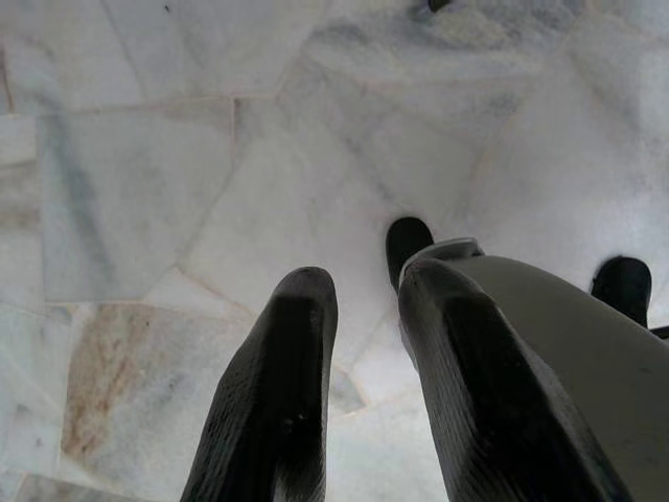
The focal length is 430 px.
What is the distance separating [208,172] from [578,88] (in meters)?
0.575

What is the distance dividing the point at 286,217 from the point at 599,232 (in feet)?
1.531

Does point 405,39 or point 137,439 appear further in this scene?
point 137,439

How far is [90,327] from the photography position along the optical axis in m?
0.723

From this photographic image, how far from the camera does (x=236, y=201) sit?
0.680m

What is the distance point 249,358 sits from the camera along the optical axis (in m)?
0.065

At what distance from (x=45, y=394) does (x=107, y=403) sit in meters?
0.116

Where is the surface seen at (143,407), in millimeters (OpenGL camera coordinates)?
(-330, -262, -718)

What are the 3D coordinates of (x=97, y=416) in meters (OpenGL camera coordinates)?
(-0.415, -0.283, -0.730)

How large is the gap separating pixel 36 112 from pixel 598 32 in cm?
90.3

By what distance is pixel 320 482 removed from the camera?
65mm

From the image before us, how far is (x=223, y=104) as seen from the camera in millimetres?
675

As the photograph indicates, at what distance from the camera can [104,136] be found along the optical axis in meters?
0.704

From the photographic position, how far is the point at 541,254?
62.6 cm

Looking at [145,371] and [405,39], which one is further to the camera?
[145,371]

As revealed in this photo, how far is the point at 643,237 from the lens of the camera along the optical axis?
2.005 ft

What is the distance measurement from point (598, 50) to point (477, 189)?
264 mm

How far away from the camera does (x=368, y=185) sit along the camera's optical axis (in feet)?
2.142

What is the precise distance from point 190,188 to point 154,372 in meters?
0.315

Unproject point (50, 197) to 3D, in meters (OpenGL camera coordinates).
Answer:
(-0.491, 0.095, -0.721)
